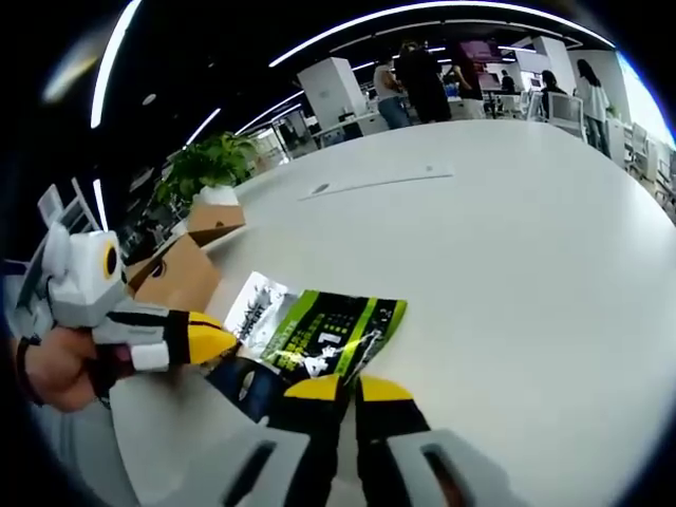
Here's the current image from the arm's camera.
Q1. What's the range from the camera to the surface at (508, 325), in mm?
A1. It's about 104 mm away.

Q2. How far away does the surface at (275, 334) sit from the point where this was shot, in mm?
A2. Looks like 161 mm.

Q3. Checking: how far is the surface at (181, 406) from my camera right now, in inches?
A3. Looks like 5.5 in.

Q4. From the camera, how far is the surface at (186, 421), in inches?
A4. Close to 4.9 in.

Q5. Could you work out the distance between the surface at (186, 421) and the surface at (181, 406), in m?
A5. It's about 0.023 m.

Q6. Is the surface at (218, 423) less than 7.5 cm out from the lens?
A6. no

